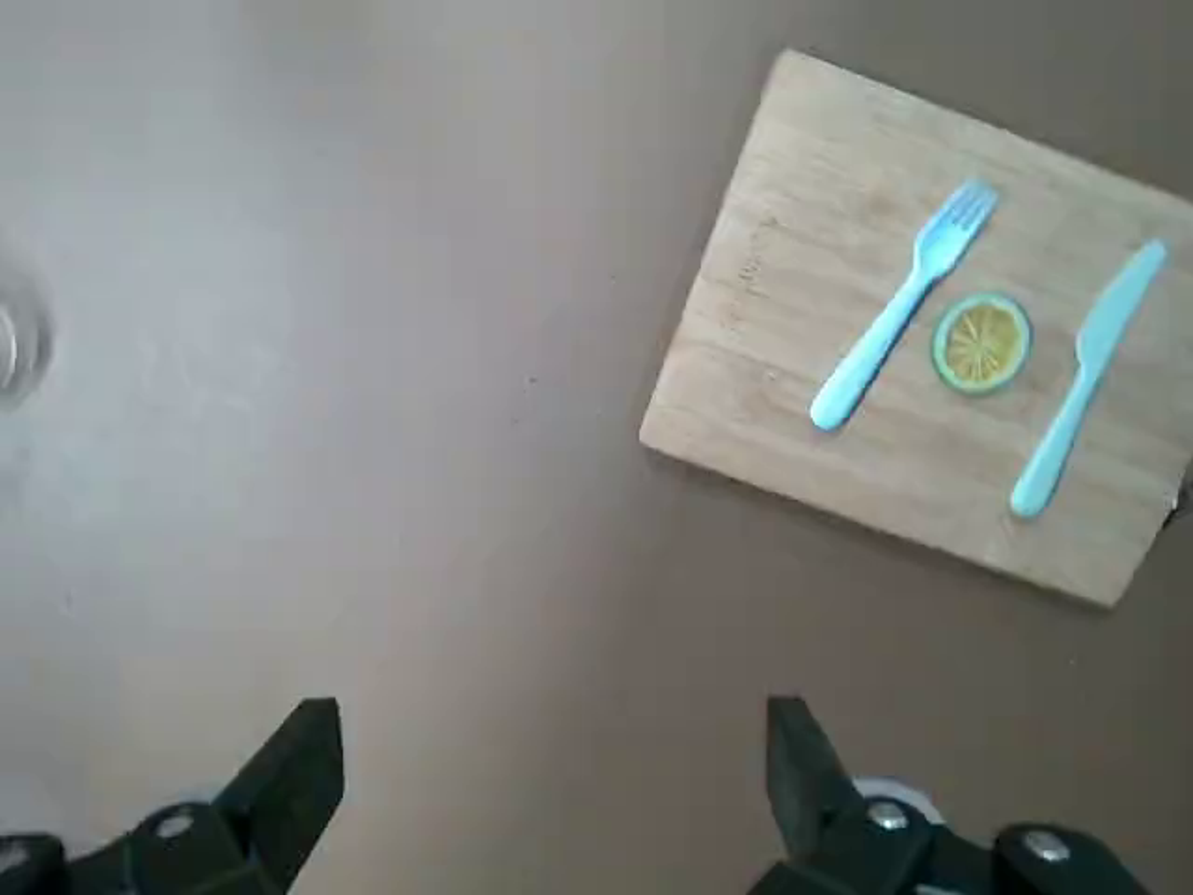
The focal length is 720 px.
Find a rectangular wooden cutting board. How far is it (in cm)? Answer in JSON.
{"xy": [850, 159], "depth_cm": 41.3}
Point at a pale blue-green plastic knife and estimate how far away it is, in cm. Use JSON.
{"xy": [1104, 327], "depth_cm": 42.9}
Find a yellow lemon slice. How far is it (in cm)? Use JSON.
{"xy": [983, 334], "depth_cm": 43.0}
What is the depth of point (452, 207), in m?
0.435
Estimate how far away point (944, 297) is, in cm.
42.6
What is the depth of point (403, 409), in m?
0.463
